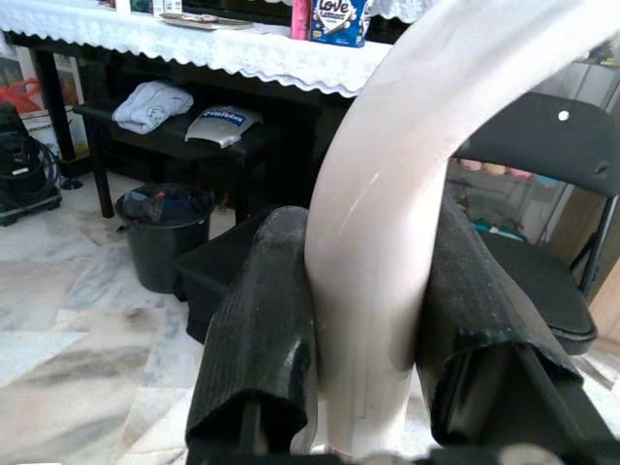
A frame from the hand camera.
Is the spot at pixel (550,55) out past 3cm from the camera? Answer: yes
